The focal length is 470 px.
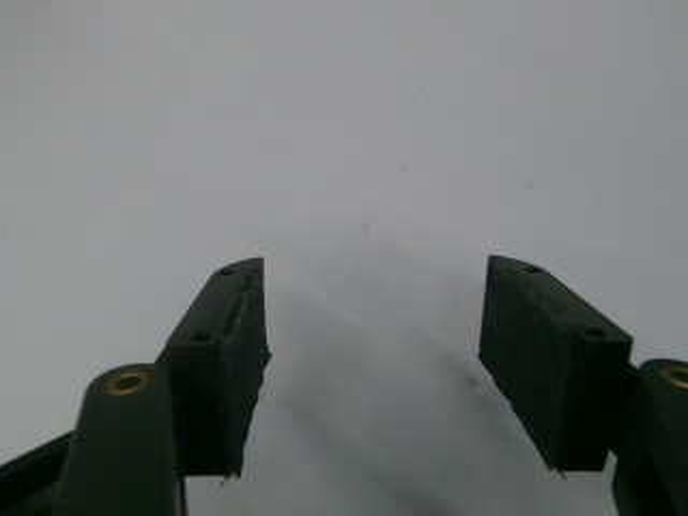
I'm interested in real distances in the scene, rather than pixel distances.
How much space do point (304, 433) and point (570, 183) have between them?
0.111 m

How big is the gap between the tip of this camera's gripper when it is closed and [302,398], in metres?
0.032

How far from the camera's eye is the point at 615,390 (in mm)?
69

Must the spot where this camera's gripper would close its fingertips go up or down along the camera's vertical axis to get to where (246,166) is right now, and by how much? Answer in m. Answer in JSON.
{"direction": "up", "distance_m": 0.039}

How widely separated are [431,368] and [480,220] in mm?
50

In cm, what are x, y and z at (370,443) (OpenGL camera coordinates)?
(0.6, -4.4, -11.0)

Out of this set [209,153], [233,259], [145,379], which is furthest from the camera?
[209,153]

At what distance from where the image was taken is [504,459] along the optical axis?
4.23 inches

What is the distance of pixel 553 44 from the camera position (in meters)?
0.186

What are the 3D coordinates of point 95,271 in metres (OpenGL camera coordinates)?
(-0.074, -0.004, -0.137)

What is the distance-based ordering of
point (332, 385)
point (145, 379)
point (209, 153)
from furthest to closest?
point (209, 153) → point (332, 385) → point (145, 379)

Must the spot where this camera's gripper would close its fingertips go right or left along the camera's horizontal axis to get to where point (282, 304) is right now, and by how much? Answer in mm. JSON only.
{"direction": "left", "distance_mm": 24}

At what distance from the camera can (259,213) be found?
0.479 ft

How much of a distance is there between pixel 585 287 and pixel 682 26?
13.6 cm

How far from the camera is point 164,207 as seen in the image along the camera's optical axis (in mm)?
149

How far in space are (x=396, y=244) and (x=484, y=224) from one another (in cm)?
2.8

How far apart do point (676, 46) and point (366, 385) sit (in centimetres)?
18.1

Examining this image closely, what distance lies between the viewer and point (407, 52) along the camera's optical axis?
186 millimetres

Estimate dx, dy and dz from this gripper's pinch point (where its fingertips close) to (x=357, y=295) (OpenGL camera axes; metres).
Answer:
(-0.003, -0.002, -0.018)

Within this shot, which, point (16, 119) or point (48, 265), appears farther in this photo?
point (16, 119)

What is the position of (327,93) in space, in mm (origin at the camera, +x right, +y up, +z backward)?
(-6, 62, -175)

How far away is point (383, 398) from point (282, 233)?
0.058 meters

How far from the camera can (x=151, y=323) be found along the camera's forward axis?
0.418ft

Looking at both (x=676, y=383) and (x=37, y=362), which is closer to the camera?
(x=676, y=383)

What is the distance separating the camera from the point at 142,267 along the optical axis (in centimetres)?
13.7

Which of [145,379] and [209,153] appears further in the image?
[209,153]

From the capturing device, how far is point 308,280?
13.3 cm
